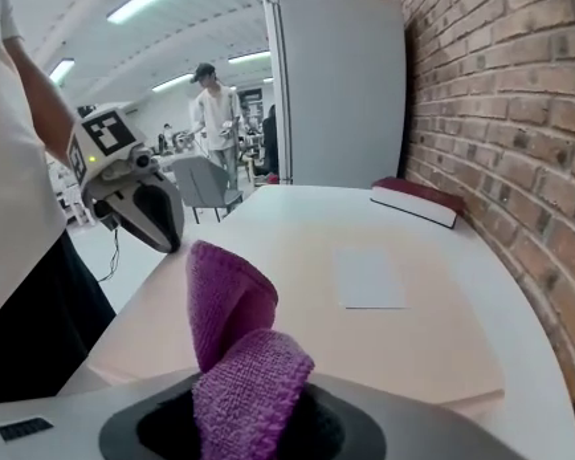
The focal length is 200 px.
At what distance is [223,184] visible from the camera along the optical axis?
4.782 feet

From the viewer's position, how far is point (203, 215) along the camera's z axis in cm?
229.5

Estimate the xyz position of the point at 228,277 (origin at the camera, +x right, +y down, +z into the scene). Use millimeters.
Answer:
(-25, 20, 80)

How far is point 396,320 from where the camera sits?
214 mm

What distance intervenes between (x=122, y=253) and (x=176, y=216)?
2.255m

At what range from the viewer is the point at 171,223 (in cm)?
23.2

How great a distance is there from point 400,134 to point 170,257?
1.048 meters

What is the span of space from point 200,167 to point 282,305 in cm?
133.6

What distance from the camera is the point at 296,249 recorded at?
341mm

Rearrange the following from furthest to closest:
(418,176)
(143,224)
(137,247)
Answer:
(137,247), (418,176), (143,224)

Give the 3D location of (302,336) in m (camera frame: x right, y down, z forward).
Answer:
(0.019, 0.109, 0.192)

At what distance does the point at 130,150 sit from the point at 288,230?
0.302 meters

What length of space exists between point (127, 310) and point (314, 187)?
0.630 metres

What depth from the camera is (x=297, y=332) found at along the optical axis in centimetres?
19.7

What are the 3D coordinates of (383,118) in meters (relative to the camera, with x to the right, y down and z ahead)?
(0.438, -0.501, 0.857)

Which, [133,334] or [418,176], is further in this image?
[418,176]

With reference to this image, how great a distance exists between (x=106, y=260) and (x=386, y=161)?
104.38 inches

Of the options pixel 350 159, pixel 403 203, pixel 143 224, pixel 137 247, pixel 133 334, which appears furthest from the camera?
pixel 137 247

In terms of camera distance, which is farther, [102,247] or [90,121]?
[102,247]

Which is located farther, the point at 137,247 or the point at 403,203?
the point at 137,247

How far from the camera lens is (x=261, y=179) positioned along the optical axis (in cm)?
223.4

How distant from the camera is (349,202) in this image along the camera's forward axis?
0.552 metres

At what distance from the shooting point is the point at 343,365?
0.164 m
